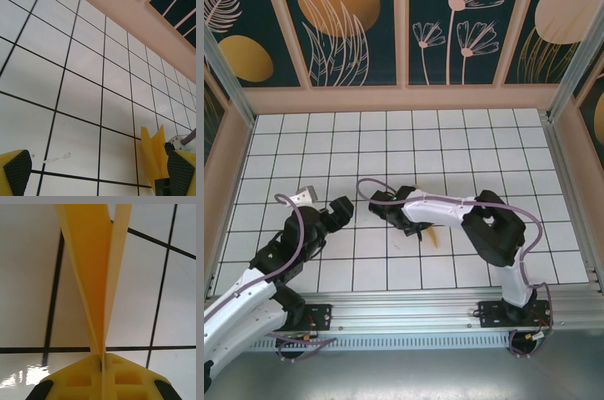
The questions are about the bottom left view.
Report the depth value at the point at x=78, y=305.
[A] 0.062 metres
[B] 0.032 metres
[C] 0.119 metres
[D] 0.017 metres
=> C
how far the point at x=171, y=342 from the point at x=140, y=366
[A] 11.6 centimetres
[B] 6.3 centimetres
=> A
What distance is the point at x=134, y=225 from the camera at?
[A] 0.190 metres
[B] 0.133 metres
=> B
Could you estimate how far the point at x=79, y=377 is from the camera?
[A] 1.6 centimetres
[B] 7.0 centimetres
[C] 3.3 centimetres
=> B
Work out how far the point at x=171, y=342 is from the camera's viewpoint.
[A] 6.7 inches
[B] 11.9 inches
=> A
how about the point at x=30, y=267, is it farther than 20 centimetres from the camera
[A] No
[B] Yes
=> A
